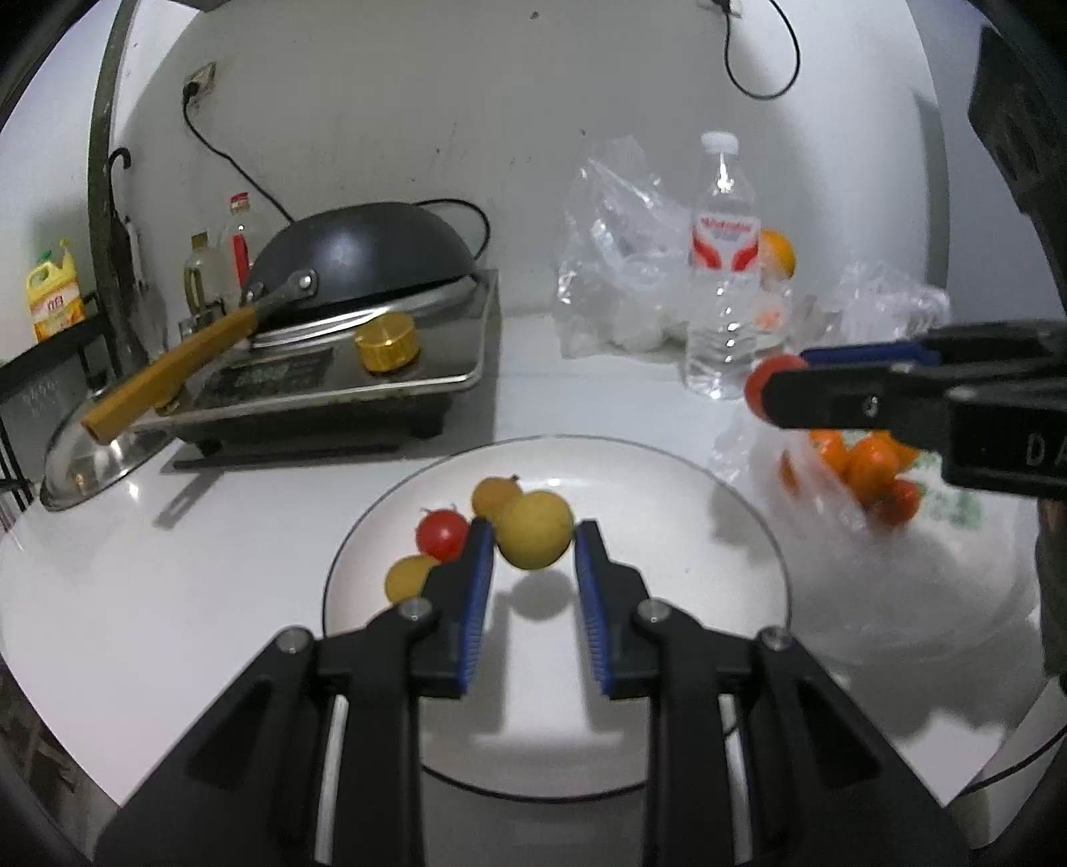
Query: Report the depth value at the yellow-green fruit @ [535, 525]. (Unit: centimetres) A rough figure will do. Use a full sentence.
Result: From the viewpoint of this photo, the yellow-green fruit @ [535, 525] is 11 cm away.
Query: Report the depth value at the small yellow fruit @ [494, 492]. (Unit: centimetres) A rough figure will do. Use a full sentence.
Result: From the viewpoint of this photo, the small yellow fruit @ [494, 492] is 19 cm away.
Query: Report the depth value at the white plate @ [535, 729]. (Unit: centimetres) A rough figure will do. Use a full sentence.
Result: From the viewpoint of this photo, the white plate @ [535, 729] is 11 cm away.
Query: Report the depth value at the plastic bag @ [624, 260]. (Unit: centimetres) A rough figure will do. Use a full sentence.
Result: From the viewpoint of this photo, the plastic bag @ [624, 260] is 36 cm away.
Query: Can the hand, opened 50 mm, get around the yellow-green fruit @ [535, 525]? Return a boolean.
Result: true
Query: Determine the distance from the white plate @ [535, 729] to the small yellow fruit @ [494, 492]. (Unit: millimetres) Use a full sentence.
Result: Between the white plate @ [535, 729] and the small yellow fruit @ [494, 492], the distance is 108 mm.
